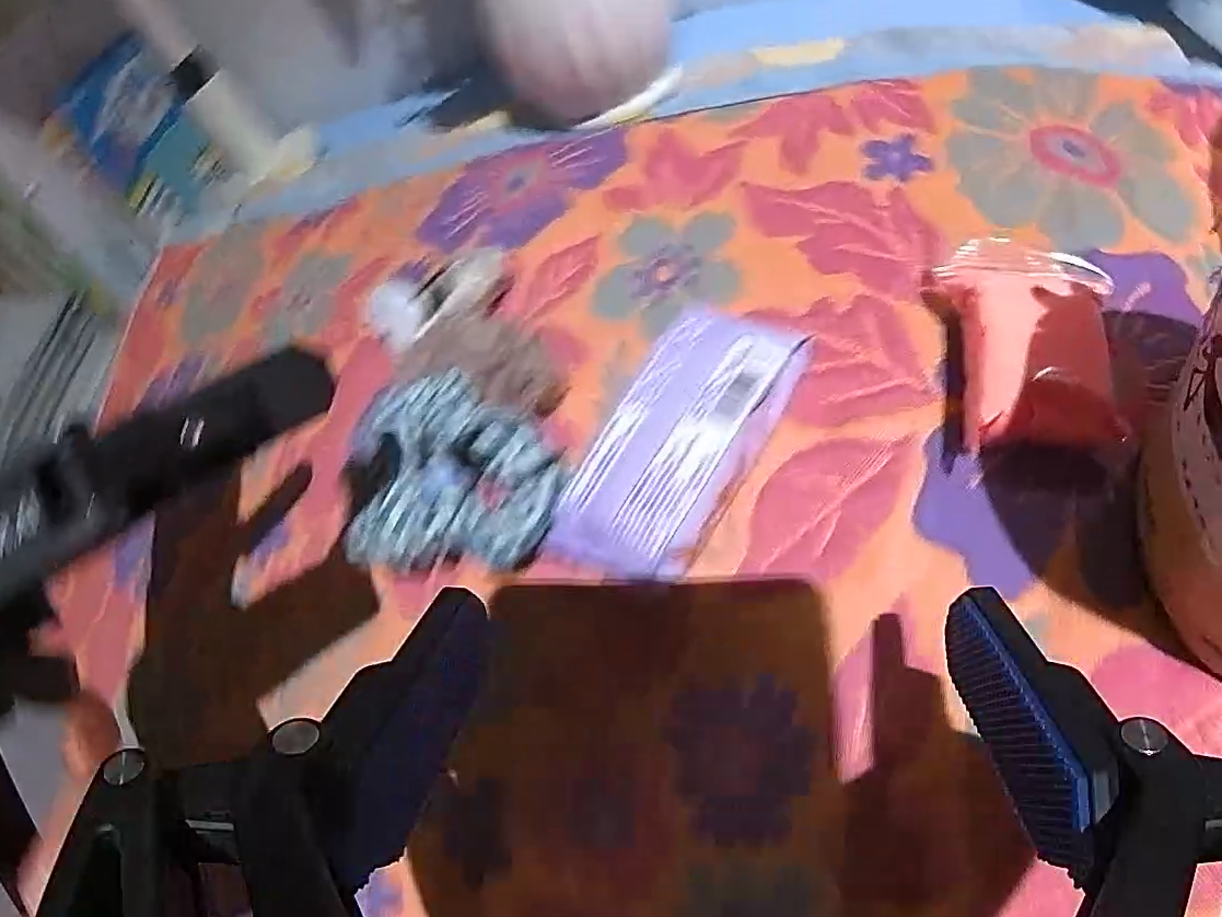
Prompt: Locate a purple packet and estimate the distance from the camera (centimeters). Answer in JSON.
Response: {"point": [689, 445], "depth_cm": 17.6}

